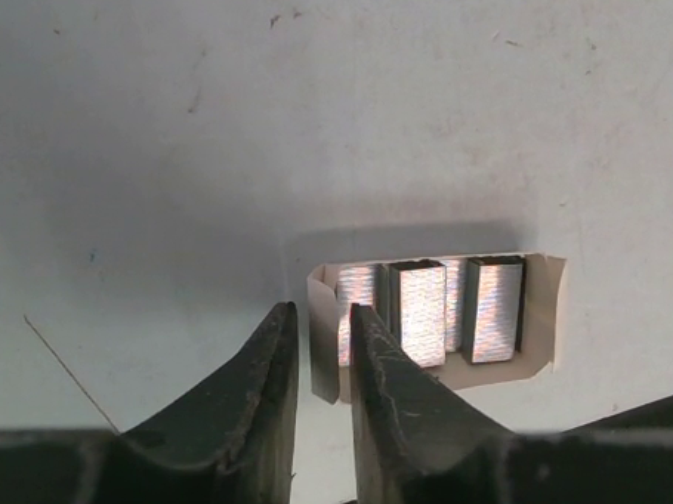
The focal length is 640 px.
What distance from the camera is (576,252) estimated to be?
17.5cm

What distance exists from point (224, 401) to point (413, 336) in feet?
0.258

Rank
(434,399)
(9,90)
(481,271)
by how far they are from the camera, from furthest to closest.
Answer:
(481,271) > (9,90) > (434,399)

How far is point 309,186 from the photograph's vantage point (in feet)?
0.496

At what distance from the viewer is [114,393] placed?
0.151 meters

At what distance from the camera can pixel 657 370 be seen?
19.3 cm

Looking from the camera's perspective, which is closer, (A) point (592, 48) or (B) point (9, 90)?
(B) point (9, 90)

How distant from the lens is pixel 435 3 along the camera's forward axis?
0.148 metres

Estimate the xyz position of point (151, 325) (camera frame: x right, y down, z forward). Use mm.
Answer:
(-44, 17, 149)

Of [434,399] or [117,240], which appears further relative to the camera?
[117,240]

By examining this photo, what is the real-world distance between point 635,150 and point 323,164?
87 mm

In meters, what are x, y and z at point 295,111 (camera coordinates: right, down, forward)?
(-0.010, -0.032, 0.146)

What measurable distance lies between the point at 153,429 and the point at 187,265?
0.241 ft

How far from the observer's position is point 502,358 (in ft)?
0.551

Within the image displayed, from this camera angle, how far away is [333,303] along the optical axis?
150mm

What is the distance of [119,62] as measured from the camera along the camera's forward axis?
134mm

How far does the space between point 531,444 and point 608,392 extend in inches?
6.84

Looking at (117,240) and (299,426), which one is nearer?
(117,240)

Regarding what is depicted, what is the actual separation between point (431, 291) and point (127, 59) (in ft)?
0.290

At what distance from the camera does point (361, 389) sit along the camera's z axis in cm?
10.4

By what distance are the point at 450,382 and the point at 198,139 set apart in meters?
0.086

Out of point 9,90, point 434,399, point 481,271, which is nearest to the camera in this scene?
point 434,399

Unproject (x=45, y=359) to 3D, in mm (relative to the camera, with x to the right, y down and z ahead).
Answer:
(-67, 25, 145)
